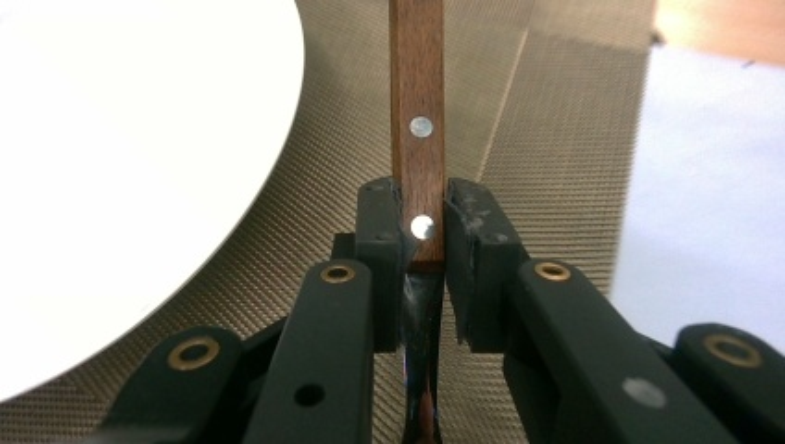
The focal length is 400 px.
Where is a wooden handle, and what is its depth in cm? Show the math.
Pixel: (413, 147)
Edge pixels: (393, 136), (443, 135)
Span in pixels = √((443 − 393)² + (136 − 135)²) = 50 px
Actual span ≈ 1.2 cm
Depth = focal length × actual span / span in pixels = 400 × 1.2 / 50 = 9.6 cm
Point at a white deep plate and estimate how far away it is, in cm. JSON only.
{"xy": [150, 86], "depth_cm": 17.8}
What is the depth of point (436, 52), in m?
0.099
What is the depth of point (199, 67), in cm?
17.2
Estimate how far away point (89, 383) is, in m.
0.137
